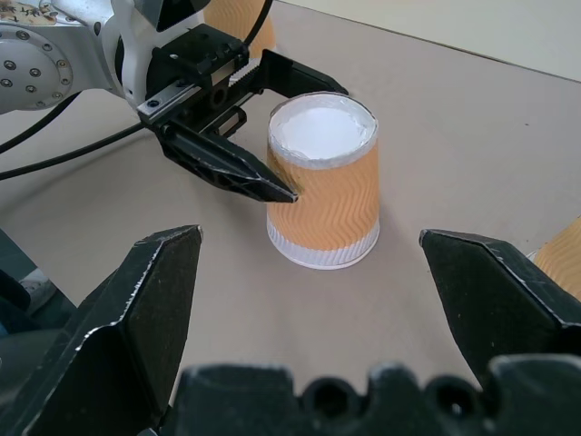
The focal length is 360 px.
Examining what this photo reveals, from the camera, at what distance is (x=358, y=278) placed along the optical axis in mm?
218

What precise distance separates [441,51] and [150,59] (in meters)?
0.30

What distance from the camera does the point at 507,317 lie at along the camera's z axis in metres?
0.07

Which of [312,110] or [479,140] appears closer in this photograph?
[312,110]

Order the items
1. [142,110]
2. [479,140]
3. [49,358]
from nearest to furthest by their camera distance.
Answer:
[49,358] < [142,110] < [479,140]

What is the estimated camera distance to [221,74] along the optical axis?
0.652ft

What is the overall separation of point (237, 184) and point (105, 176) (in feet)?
0.53

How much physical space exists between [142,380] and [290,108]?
0.15 meters

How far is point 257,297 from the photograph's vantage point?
0.21 meters

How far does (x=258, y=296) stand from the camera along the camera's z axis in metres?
0.22

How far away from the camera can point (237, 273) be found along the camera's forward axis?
0.741 feet

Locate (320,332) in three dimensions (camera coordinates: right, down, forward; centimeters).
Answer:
(1.9, 6.5, 20.0)

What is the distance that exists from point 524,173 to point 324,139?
0.18m

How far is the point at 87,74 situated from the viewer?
0.23 metres

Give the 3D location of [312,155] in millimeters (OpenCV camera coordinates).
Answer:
(13, -29, 170)

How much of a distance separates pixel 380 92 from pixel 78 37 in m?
0.24

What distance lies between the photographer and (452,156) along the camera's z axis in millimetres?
275

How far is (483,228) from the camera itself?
23.3 cm

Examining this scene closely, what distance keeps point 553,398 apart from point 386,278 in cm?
16.9

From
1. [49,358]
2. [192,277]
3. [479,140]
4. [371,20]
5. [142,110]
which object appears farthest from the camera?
[371,20]

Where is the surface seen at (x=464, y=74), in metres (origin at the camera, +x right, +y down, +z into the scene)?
(0.170, -0.135, 0.339)

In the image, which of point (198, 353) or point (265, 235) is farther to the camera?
point (265, 235)

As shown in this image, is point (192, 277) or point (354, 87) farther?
point (354, 87)
